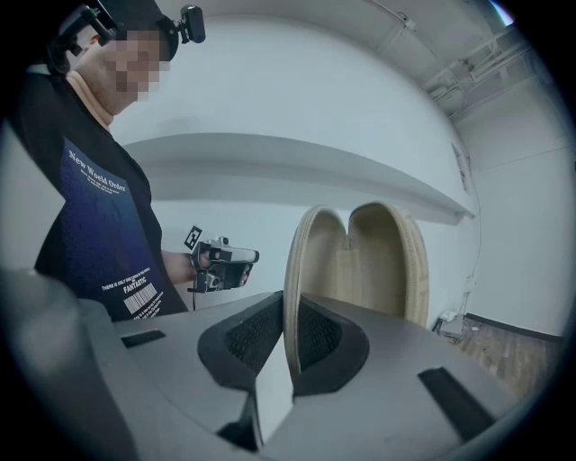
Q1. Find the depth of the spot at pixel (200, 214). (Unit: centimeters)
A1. 45.2

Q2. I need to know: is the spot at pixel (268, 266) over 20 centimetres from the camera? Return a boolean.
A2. true

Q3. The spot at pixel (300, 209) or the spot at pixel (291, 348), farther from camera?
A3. spot at pixel (300, 209)

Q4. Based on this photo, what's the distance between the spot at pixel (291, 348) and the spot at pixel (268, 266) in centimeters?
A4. 44.0

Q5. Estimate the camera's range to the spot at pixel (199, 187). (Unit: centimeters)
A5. 45.3

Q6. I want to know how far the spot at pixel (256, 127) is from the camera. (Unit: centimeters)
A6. 37.1

